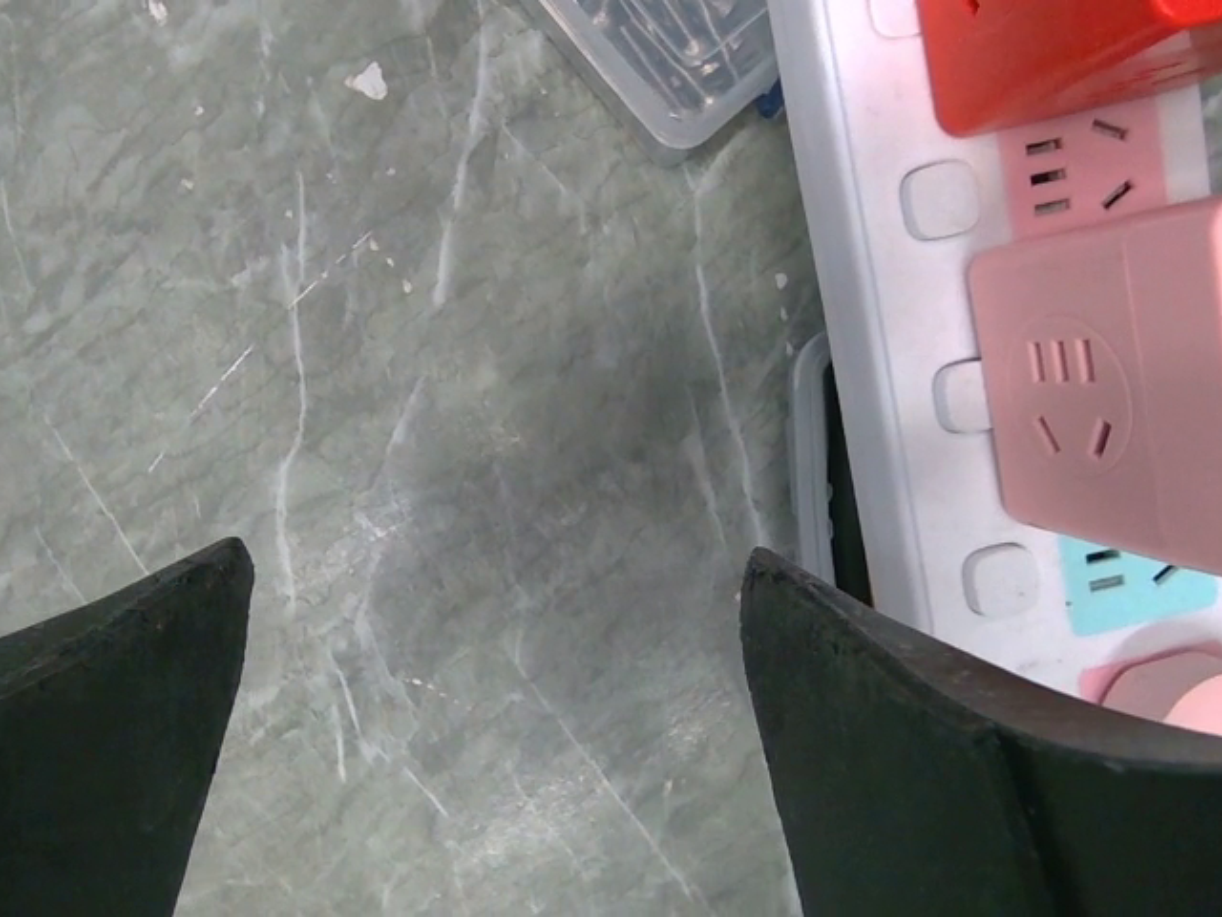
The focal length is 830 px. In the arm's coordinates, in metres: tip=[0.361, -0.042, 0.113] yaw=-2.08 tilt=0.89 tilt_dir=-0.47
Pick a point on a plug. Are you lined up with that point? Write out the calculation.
Plug: at (1152, 314)
Going straight down, the gripper lands at: (525, 521)
Error right in the picture: about 0.105 m
Error up in the picture: about 0.042 m
Picture right, in the arm's axes = (cos(yaw), sin(yaw)) = (cos(-2.08), sin(-2.08)) = (-0.487, -0.873)
Picture up, in the arm's axes = (-sin(yaw), cos(yaw)) = (0.873, -0.487)
Move = error right * picture right + error up * picture up = 0.105 * (-0.487, -0.873) + 0.042 * (0.873, -0.487) = (-0.014, -0.112) m
New position = tip + move = (0.361, -0.042) + (-0.014, -0.112) = (0.347, -0.154) m
Distance to move = sqrt((-0.014)^2 + (-0.112)^2) = 0.113 m
Lined up (within 0.02 m)? 0.113 >= 0.02, so no
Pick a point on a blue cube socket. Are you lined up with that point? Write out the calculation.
Blue cube socket: at (1129, 591)
Going straight down, the gripper lands at: (525, 521)
Error right in the picture: about 0.138 m
Error up in the picture: about -0.009 m
Picture right, in the arm's axes = (cos(yaw), sin(yaw)) = (cos(-2.08), sin(-2.08)) = (-0.487, -0.873)
Picture up, in the arm's axes = (-sin(yaw), cos(yaw)) = (0.873, -0.487)
Move = error right * picture right + error up * picture up = 0.138 * (-0.487, -0.873) + (-0.009) * (0.873, -0.487) = (-0.075, -0.116) m
New position = tip + move = (0.361, -0.042) + (-0.075, -0.116) = (0.286, -0.158) m
Distance to move = sqrt((-0.075)^2 + (-0.116)^2) = 0.138 m
Lined up (within 0.02 m)? 0.138 >= 0.02, so no
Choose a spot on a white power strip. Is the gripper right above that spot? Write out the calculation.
White power strip: at (898, 182)
Going straight down, the gripper lands at: (525, 521)
Error right in the picture: about 0.082 m
Error up in the picture: about 0.078 m
Picture right, in the arm's axes = (cos(yaw), sin(yaw)) = (cos(-2.08), sin(-2.08)) = (-0.487, -0.873)
Picture up, in the arm's axes = (-sin(yaw), cos(yaw)) = (0.873, -0.487)
Move = error right * picture right + error up * picture up = 0.082 * (-0.487, -0.873) + 0.078 * (0.873, -0.487) = (0.028, -0.110) m
New position = tip + move = (0.361, -0.042) + (0.028, -0.110) = (0.389, -0.152) m
Distance to move = sqrt(0.028^2 + (-0.110)^2) = 0.114 m
Lined up (within 0.02 m)? 0.114 >= 0.02, so no
